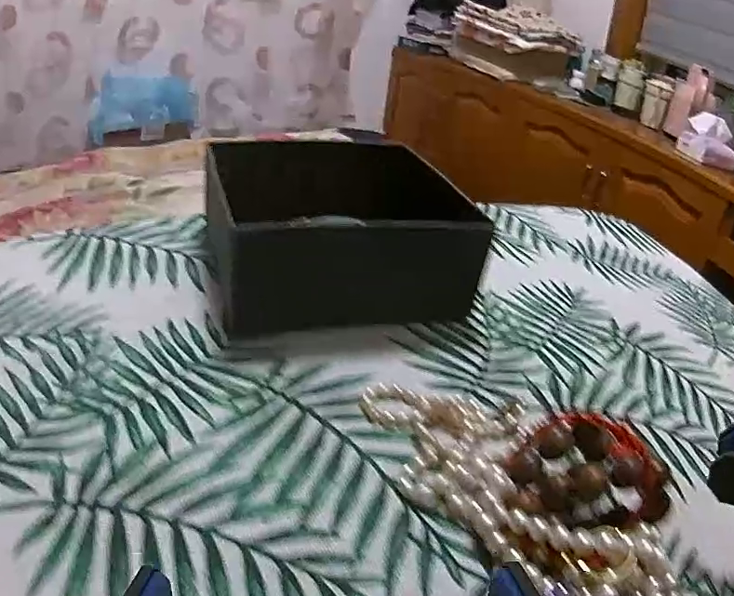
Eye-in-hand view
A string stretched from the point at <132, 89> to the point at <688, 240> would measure 5.9 ft.
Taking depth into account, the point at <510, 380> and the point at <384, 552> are 0.4 ft apart.
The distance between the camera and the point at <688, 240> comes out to 4.0 ft.
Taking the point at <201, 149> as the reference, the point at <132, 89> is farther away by 1.6 ft.
